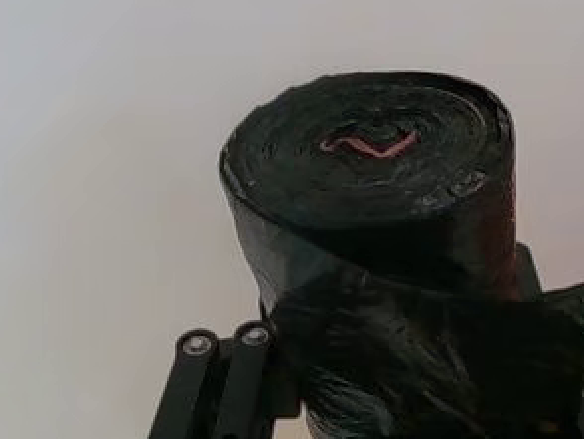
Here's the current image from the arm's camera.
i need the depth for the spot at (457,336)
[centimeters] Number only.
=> 11.7
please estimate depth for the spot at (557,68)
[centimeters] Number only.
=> 34.9
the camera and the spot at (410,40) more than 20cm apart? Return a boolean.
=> True
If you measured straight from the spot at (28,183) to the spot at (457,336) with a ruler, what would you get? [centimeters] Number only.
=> 20.2
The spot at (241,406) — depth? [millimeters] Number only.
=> 146
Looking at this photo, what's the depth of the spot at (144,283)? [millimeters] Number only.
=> 308
